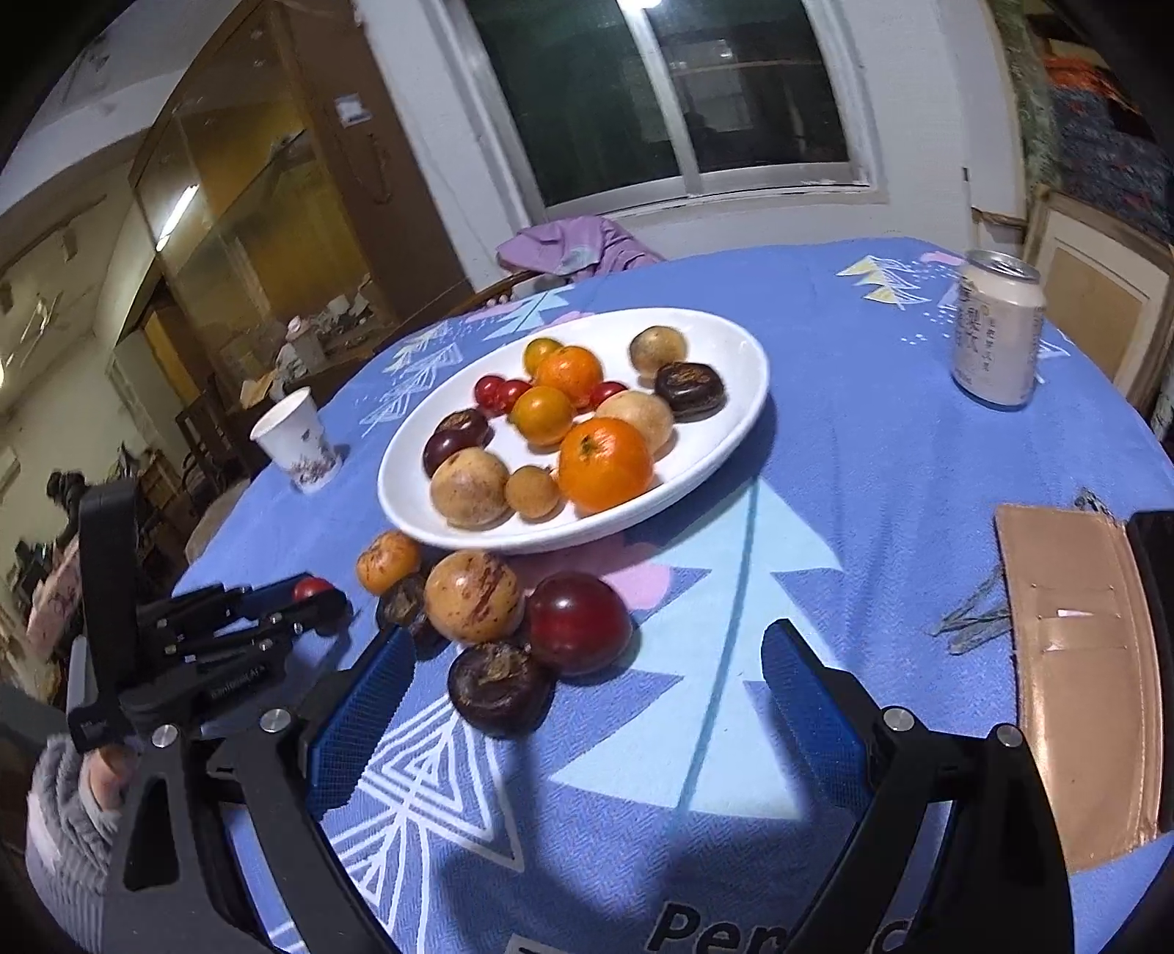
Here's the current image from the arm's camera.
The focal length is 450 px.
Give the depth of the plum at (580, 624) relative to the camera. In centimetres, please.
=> around 16 cm
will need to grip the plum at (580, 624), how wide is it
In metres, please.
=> around 0.04 m
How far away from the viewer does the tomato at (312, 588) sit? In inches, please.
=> around 9 in
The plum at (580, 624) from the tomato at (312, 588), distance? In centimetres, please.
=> around 17 cm
